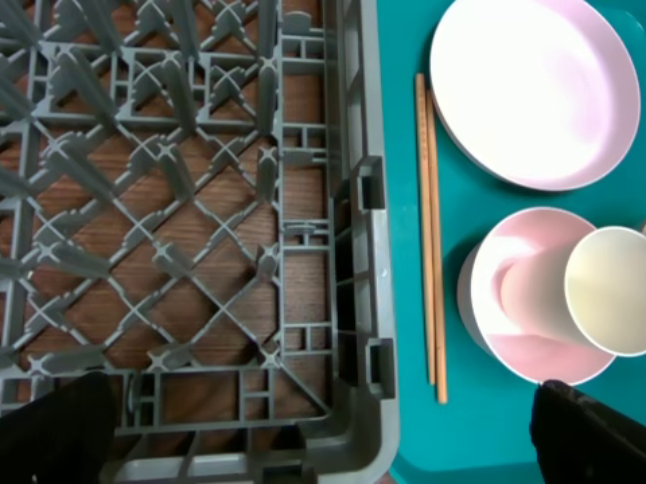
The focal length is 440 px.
Operator: A puck slides from the white cup horizontally toward the left border of the image. Will it go over the image's central vertical line?
A) no
B) yes
Robot: B
Operator: If horizontal pixel positions are counted from the image's right edge, is the white cup's value larger or smaller than the gripper's?
A) smaller
B) larger
Robot: A
